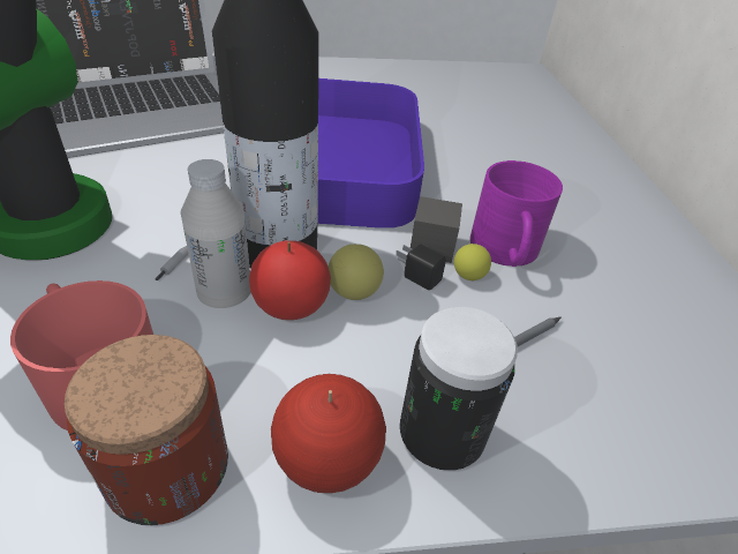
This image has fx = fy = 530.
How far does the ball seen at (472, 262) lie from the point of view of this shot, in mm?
~554 millimeters
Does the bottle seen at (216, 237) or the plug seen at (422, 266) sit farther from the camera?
the plug
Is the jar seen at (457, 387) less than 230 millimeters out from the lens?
no
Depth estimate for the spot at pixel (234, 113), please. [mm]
~453 millimeters
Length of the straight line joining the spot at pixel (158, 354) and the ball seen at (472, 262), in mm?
~328 millimeters
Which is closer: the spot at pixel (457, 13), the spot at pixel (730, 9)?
the spot at pixel (730, 9)
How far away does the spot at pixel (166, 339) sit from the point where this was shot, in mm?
~354 millimeters
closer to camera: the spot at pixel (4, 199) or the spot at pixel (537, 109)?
the spot at pixel (4, 199)
